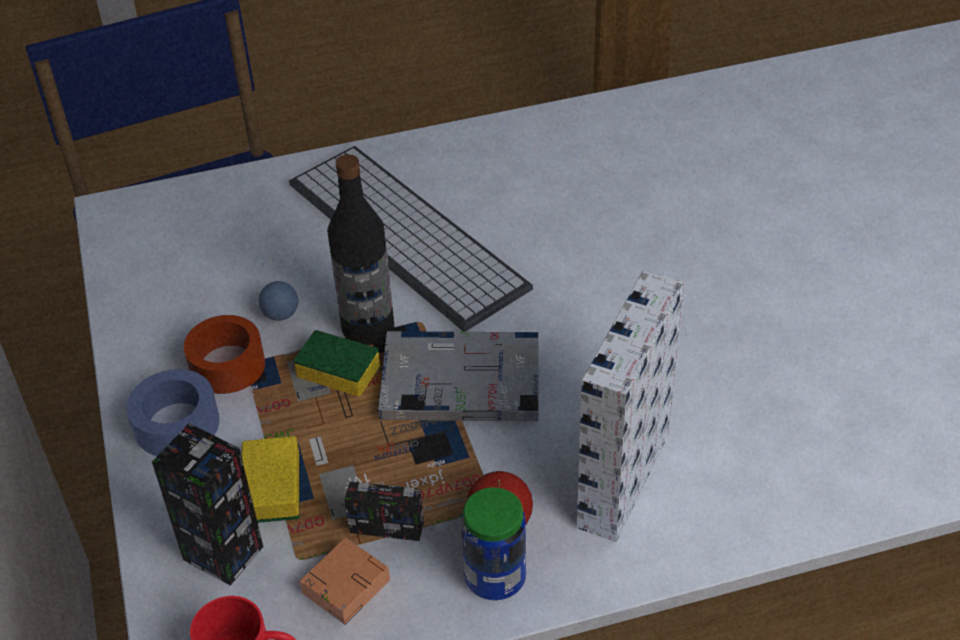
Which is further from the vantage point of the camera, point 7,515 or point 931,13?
point 931,13

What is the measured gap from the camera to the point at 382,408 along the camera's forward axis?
1.86 m

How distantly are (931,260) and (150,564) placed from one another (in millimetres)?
1186

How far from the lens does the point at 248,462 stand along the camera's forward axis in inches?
70.00

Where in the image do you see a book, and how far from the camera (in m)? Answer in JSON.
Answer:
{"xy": [460, 376], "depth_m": 1.892}

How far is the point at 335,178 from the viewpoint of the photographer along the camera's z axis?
7.211 ft

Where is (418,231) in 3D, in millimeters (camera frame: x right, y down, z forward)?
(-93, -134, 2109)

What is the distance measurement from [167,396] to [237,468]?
324 mm

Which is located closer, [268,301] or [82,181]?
[268,301]

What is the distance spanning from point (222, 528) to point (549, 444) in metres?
0.45

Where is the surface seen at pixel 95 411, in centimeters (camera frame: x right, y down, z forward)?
(-86.7, 20.6, 314.5)

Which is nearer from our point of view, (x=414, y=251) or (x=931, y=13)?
(x=414, y=251)

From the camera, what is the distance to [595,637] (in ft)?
8.86

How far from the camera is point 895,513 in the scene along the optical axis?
1.74 metres

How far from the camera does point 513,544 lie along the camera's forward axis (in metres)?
1.59

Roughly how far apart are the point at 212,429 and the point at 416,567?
13.79 inches

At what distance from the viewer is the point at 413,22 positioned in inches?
164.80

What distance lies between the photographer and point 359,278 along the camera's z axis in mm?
1871
